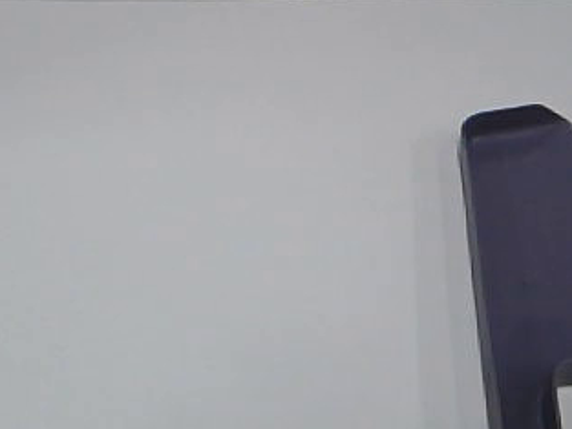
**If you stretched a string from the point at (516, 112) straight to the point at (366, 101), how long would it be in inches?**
3.7 inches

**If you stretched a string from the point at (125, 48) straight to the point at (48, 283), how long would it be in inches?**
8.1 inches

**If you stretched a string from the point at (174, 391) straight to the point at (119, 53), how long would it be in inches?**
10.7 inches

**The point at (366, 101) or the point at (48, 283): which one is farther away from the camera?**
the point at (366, 101)

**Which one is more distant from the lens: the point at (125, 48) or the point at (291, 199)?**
the point at (125, 48)

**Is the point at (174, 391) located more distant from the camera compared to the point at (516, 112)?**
no

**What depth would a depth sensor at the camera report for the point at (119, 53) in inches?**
24.1 inches

